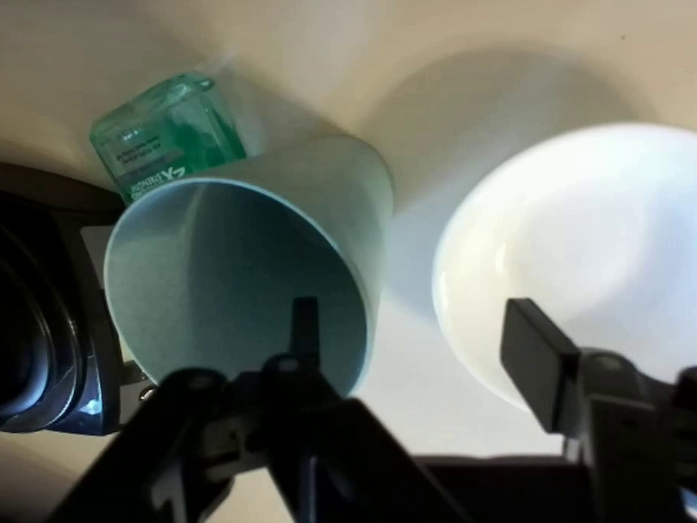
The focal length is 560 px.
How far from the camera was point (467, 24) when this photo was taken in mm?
237

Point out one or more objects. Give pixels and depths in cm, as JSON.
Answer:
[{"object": "white bowl", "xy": [591, 236], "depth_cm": 25.7}, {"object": "small green bottle", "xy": [167, 132], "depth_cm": 24.9}]

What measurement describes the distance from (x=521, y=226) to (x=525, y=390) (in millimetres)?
123

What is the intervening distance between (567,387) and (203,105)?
7.61 inches

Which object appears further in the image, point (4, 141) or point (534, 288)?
point (4, 141)

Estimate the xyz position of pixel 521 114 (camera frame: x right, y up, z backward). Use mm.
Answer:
(73, 63, -247)

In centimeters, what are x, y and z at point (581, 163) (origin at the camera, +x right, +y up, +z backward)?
(9.3, 3.9, -23.4)

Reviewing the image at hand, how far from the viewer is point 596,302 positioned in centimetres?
26.9

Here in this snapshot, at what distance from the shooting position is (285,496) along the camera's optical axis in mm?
116

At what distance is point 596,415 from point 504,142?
0.17 m

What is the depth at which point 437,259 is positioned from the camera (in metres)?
0.25

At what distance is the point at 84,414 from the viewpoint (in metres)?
0.33

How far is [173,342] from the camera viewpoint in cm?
19.8

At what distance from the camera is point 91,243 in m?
0.28

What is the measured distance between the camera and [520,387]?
157 mm

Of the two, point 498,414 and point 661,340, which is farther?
point 498,414

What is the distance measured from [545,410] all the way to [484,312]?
12.9 cm

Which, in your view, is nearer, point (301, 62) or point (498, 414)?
point (301, 62)
